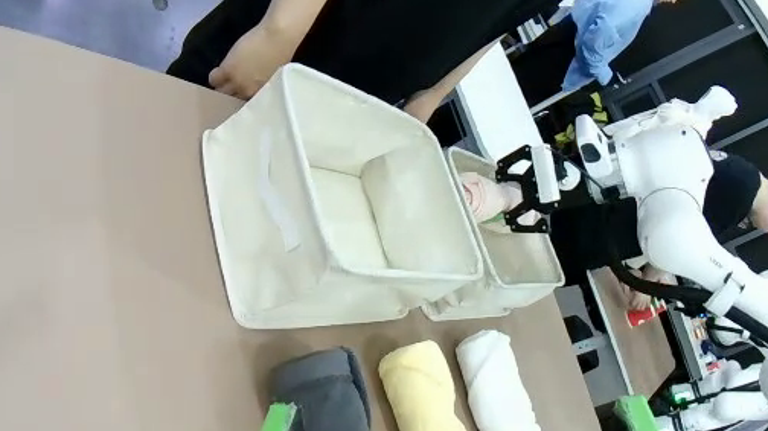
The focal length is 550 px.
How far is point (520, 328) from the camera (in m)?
1.016
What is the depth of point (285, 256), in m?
0.473
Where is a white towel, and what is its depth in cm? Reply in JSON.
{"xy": [499, 398], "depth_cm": 73.6}
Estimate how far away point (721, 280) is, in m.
0.675
